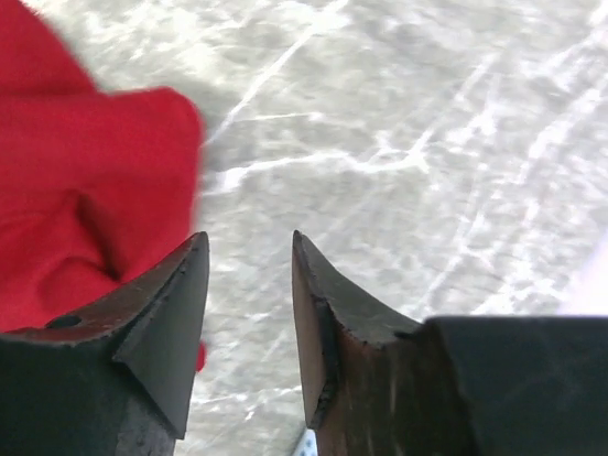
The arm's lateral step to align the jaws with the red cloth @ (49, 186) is 11.0 centimetres left.
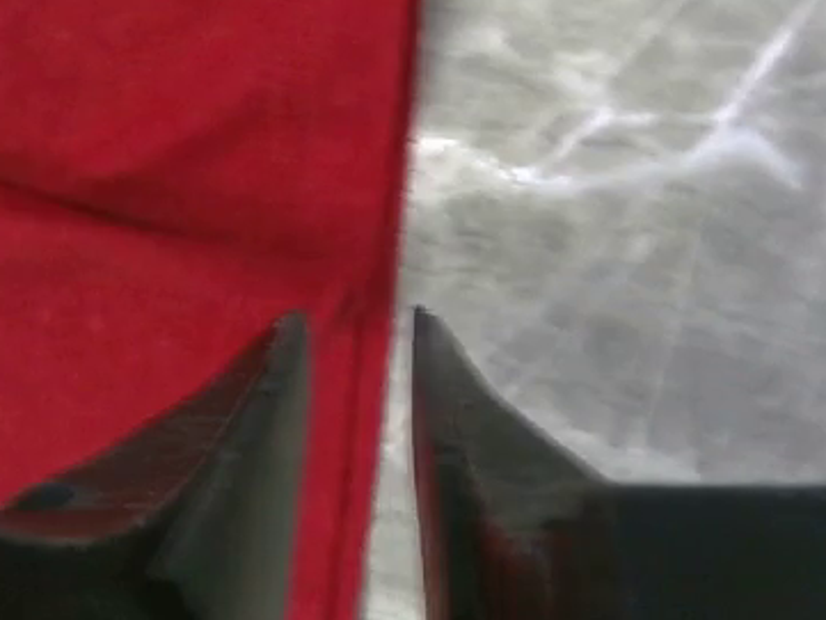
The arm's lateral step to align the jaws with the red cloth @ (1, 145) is 7.9 centimetres left.
